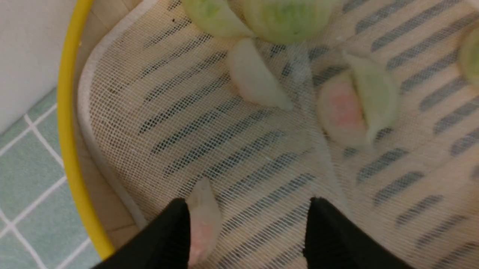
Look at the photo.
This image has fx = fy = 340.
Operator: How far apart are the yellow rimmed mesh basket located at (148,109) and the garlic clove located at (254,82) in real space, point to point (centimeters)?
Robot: Approx. 5.8 centimeters.
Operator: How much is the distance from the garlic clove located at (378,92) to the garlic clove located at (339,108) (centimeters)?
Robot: Approx. 2.1 centimeters.
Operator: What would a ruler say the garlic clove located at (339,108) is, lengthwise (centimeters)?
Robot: Approx. 3.8 centimeters.
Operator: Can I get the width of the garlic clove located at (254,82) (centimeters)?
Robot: Approx. 2.1 centimeters.
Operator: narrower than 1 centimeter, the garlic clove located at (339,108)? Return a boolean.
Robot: False
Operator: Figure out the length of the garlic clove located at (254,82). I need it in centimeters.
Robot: Approx. 3.9 centimeters.
